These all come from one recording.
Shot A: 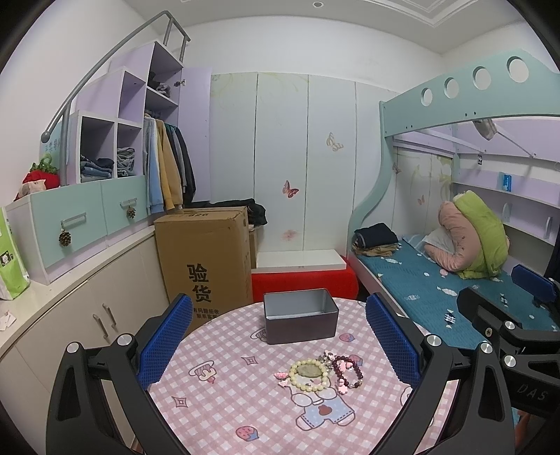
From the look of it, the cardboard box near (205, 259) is 100.4 cm from the camera.
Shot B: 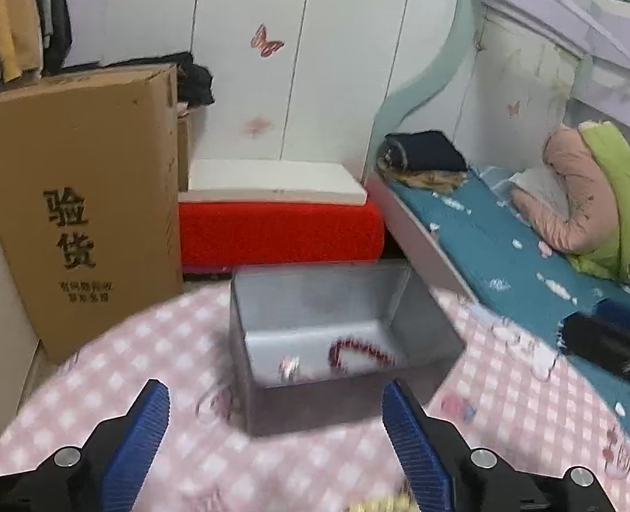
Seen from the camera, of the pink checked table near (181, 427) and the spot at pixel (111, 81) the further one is the spot at pixel (111, 81).
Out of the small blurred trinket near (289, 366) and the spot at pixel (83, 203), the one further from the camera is the spot at pixel (83, 203).
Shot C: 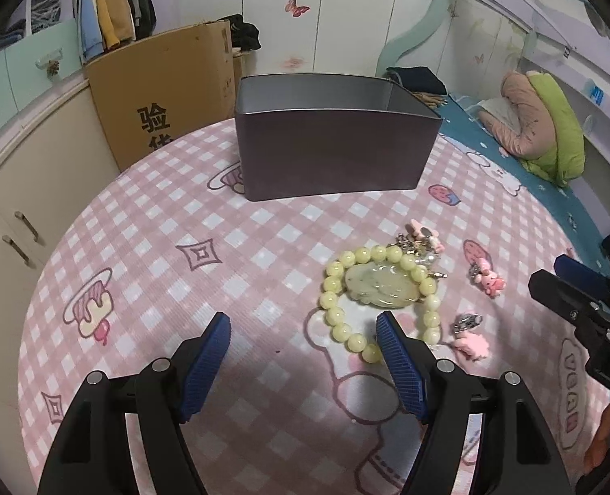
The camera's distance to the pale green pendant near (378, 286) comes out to 13.3 cm.
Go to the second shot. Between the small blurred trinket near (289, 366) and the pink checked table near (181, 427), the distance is 9.1 cm.
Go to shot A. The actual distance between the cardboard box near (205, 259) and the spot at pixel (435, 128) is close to 219.8 cm.
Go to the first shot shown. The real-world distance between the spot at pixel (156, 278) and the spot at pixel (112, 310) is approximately 38.1 cm.
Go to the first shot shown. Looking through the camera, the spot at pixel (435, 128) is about 147.6 cm away.
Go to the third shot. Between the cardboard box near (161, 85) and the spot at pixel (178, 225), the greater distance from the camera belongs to the cardboard box near (161, 85).
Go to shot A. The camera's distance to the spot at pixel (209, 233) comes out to 96.3 cm.
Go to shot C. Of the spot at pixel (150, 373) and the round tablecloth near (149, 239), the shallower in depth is the spot at pixel (150, 373).
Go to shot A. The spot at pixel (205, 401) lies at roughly 25.3 cm from the camera.
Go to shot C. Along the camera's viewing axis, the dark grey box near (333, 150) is 15.4 cm out.
